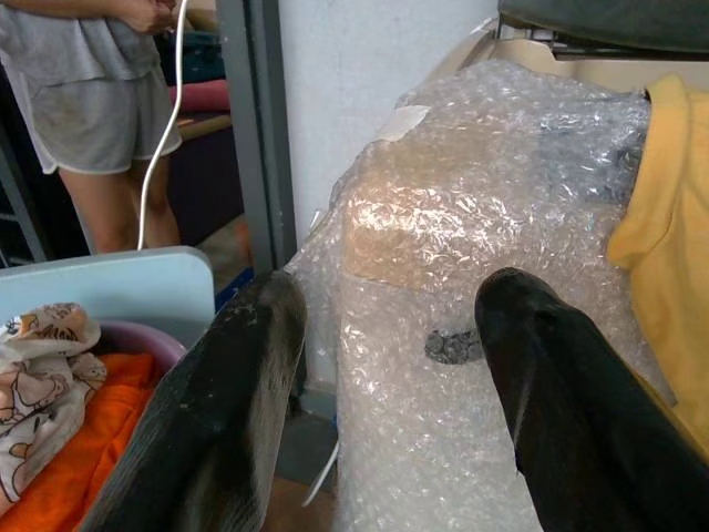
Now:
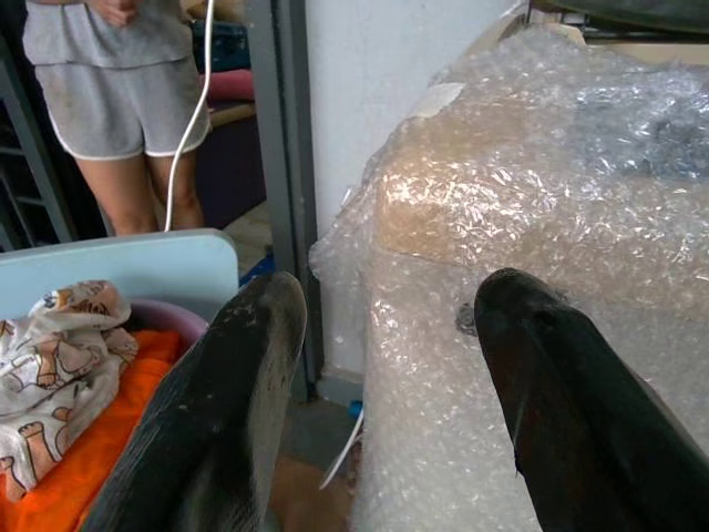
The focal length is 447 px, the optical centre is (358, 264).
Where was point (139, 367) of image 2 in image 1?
[107, 394]
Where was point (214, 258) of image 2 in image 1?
[188, 277]
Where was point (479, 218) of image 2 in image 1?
[444, 246]
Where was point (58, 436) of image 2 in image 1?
[15, 474]
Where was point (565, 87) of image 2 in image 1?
[529, 112]
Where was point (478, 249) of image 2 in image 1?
[444, 277]
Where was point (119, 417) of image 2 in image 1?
[84, 448]
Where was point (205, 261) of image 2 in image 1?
[179, 279]
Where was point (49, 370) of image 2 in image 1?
[6, 404]
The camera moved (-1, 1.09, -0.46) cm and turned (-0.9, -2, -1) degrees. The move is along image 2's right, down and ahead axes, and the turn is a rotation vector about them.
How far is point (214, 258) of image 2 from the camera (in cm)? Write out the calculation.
In image 1: (188, 277)
Lens distortion: small
Without the rotation = (188, 277) rotated by (0.9, 2, 1) degrees = (206, 267)
Parallax in y = 267 − 258 = 9 px, too small to triangulate
Depth by eye ≈ 56.3 cm
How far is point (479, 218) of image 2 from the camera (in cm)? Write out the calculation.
In image 1: (444, 246)
Lens distortion: small
Without the rotation = (444, 246) rotated by (0.9, 2, 1) degrees = (461, 240)
Parallax in y = 240 − 218 = 22 px
Pixels from centre = 240 − 264 = -24 px
Depth = (focal length × move down − pixels from centre × move ahead) / parallax = (447 × 1.09 − (-24) × (-0.46)) / 22 = (487.23 − 11.04) / 22 = 476.19 / 22 = 21.6 cm
